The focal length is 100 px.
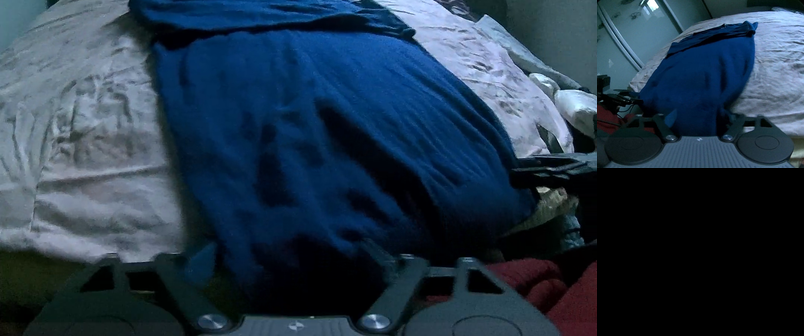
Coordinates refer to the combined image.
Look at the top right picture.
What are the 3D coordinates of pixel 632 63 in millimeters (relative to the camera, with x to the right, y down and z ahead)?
(-679, -235, 778)

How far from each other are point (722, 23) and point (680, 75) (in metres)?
0.49

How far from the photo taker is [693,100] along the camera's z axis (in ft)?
0.61

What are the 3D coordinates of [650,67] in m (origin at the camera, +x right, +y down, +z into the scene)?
(-0.288, -0.113, 0.503)

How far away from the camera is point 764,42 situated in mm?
207

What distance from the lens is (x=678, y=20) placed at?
1.04 m

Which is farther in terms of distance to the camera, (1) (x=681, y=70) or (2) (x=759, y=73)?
(1) (x=681, y=70)

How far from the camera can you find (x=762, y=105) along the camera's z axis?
0.403 ft

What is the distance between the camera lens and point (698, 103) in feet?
0.57

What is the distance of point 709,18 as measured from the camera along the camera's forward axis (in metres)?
1.43

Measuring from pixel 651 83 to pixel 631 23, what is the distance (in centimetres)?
91.0

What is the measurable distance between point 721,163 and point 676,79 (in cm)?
24.2

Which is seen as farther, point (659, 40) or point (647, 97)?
point (659, 40)

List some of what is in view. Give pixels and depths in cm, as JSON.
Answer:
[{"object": "shirt", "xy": [704, 72], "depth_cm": 22.4}, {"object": "sheet", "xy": [778, 64], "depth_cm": 14.4}]

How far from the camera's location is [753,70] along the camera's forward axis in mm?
170

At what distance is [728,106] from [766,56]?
14.8 cm

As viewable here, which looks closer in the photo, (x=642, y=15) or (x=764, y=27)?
(x=764, y=27)

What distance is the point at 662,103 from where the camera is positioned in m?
0.22
